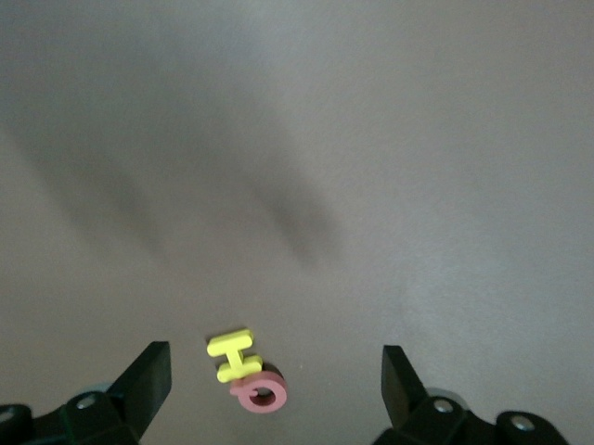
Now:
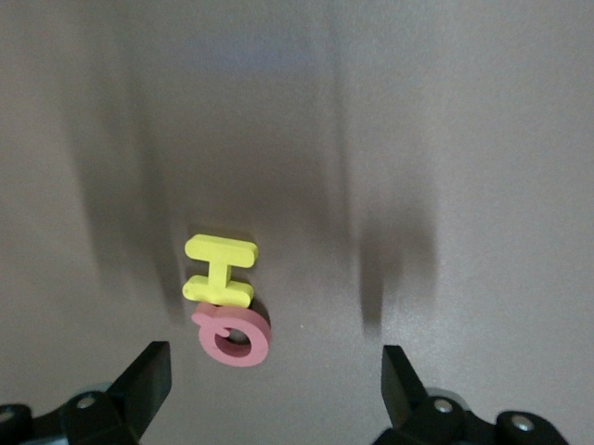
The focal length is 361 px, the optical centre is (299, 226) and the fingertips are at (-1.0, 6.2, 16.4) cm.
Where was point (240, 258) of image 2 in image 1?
[243, 342]
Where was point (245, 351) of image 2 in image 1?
[272, 399]
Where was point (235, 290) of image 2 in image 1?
[249, 363]
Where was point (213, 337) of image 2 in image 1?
[248, 399]
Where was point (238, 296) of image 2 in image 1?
[253, 366]
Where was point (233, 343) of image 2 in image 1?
[263, 397]
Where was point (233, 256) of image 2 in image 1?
[238, 343]
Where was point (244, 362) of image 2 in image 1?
[275, 406]
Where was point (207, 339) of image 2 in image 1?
[246, 402]
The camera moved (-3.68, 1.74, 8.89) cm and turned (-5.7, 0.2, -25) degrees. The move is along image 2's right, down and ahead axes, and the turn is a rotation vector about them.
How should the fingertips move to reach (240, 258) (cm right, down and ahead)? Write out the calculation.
Match in image 1: (243, 342)
Lens distortion: small
Without the rotation = (243, 342) rotated by (5.7, -0.2, 25) degrees = (208, 271)
Parallax in x = 208 - 240 = -32 px
Pixels from centre = 208 - 299 = -91 px
Depth = (focal length × move right - pixels from centre × move ahead) / parallax = (361 × (-3.68) - (-91) × 8.89) / (-32) = (-1328.48 - (-808.99)) / (-32) = -519.49 / (-32) = 16.2 cm
Right of the camera = (x - centre x) × depth / focal length = (240 - 299) × 16.2 / 361 = -2.6 cm
Down from the camera = (y - centre y) × depth / focal length = (258 - 226) × 16.2 / 361 = 1.4 cm
Offset = (right, down, depth) - fingertips = (-2.6, 1.4, 16.2) - (-1.0, 6.2, 16.4) = (-1.6, -4.8, -0.2) cm
Between the fingers? no
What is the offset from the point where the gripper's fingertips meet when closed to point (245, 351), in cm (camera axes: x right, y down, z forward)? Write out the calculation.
Match in image 1: (272, 399)
Lens distortion: small
Without the rotation = (272, 399) rotated by (5.7, -0.2, 25) degrees = (211, 331)
Parallax in x = 211 - 245 = -34 px
Pixels from centre = 211 - 299 = -88 px
Depth = (focal length × move right - pixels from centre × move ahead) / parallax = (361 × (-3.68) - (-88) × 8.89) / (-34) = (-1328.48 - (-782.32)) / (-34) = -546.16 / (-34) = 16.1 cm
Right of the camera = (x - centre x) × depth / focal length = (245 - 299) × 16.1 / 361 = -2.4 cm
Down from the camera = (y - centre y) × depth / focal length = (351 - 226) × 16.1 / 361 = 5.6 cm
Offset = (right, down, depth) - fingertips = (-2.4, 5.6, 16.1) - (-1.0, 6.2, 16.4) = (-1.4, -0.6, -0.3) cm
Between the fingers? yes
